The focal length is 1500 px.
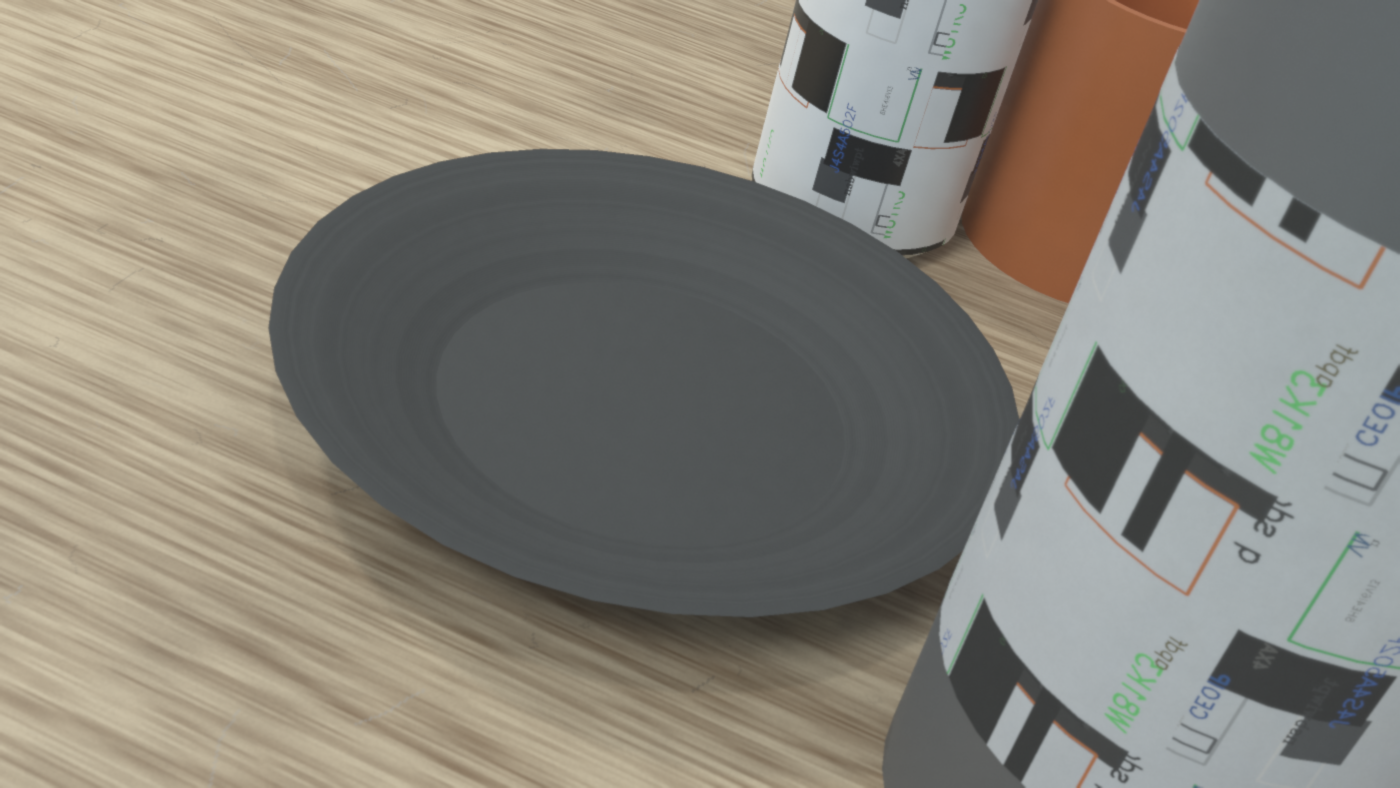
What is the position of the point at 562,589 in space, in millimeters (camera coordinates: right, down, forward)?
(-27, 38, 294)

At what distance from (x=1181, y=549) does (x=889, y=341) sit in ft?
0.63

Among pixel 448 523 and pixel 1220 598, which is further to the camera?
pixel 448 523

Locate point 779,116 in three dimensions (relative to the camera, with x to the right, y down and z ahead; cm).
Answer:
(2.4, -8.4, 45.3)

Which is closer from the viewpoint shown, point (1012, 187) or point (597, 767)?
point (597, 767)

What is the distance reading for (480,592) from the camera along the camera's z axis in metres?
0.32

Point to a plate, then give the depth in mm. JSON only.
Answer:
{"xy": [642, 381], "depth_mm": 385}

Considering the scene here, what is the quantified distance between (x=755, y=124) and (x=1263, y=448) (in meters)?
0.34

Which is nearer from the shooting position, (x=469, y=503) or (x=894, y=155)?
(x=469, y=503)

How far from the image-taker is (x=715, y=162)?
1.623 feet

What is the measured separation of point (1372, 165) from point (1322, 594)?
0.06m

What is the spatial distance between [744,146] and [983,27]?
0.374 ft

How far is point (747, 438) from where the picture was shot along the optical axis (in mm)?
375

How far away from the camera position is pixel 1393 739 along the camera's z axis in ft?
0.75

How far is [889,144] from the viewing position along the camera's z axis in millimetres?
434

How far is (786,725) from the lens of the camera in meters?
0.31

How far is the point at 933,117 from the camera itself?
42.9cm

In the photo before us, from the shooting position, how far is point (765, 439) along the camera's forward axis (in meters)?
0.38
